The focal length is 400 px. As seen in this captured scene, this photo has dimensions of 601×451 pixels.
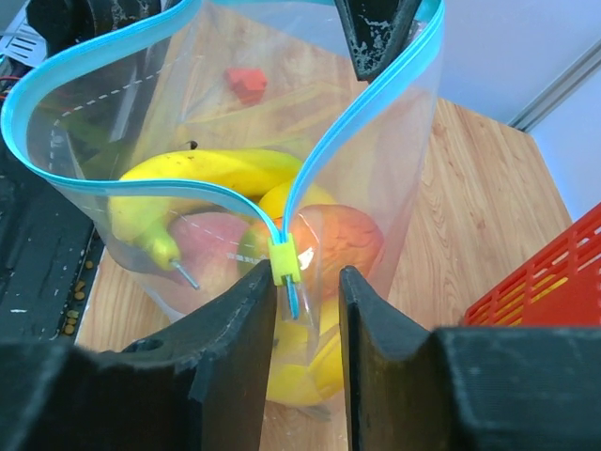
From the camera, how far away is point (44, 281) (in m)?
0.312

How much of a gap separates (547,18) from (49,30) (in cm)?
73.6

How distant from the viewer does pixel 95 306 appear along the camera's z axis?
1.038ft

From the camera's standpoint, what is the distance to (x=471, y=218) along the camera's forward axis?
22.53 inches

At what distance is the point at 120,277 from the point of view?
33.6 cm

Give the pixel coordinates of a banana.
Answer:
(201, 174)

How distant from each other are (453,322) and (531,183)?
39.5 centimetres

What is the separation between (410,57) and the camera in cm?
13.9

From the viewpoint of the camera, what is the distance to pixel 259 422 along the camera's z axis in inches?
4.46

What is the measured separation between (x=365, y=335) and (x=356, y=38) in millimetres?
123

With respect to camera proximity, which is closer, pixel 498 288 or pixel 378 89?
pixel 378 89

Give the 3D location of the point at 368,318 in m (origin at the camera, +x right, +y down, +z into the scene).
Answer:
(0.015, 0.021, 0.090)

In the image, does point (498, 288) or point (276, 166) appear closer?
point (276, 166)

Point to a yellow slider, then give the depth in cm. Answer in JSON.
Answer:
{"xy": [284, 259], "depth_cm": 13.0}

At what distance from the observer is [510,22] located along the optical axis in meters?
0.667

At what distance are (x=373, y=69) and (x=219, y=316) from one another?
0.377 feet

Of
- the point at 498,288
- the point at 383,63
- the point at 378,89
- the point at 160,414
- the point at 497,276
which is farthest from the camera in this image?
the point at 497,276

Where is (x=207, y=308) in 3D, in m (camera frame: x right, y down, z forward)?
(-0.023, 0.020, 0.099)

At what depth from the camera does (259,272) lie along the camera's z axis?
13.0 centimetres
